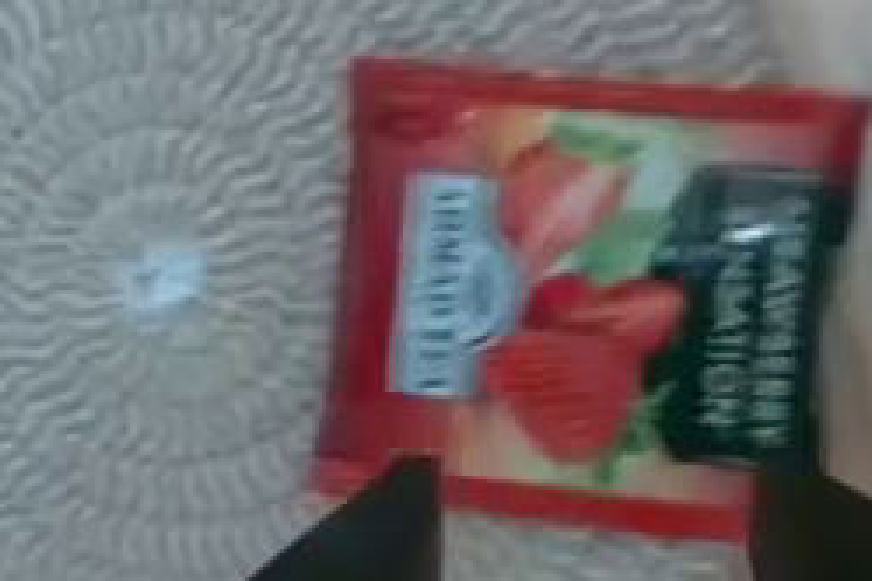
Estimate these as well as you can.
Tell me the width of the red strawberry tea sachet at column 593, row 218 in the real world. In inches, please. 2.7
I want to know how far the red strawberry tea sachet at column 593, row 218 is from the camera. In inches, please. 6.3
